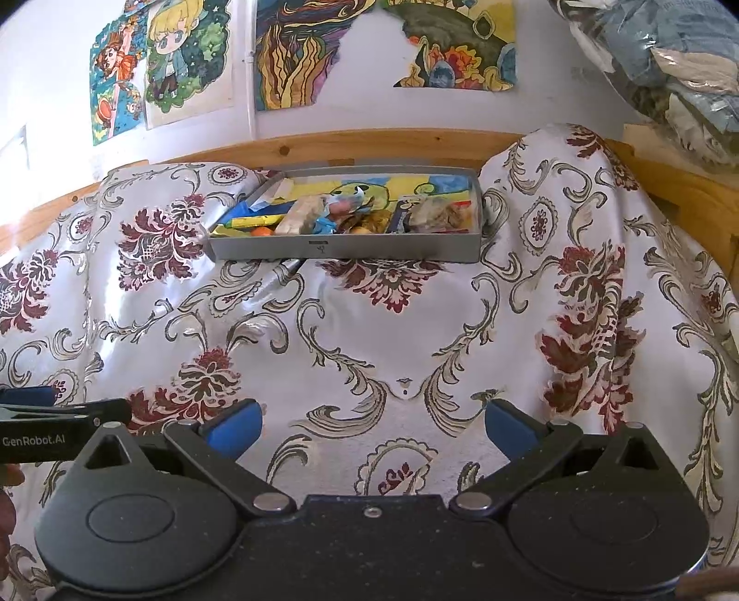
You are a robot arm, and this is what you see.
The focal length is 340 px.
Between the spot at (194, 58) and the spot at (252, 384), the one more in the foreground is the spot at (252, 384).
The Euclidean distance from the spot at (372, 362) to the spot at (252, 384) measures 113 mm.
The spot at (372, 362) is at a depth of 313 mm.
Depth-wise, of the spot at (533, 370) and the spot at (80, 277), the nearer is the spot at (533, 370).
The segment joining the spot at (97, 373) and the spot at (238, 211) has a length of 312 mm.
